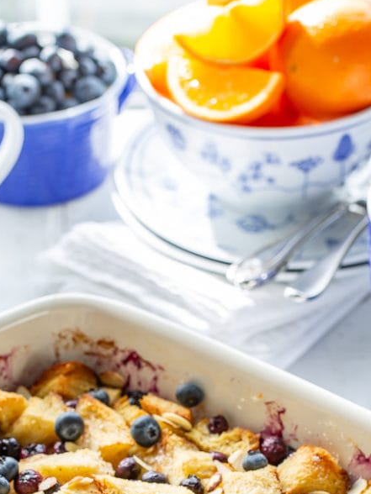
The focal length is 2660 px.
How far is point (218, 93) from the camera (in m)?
1.316
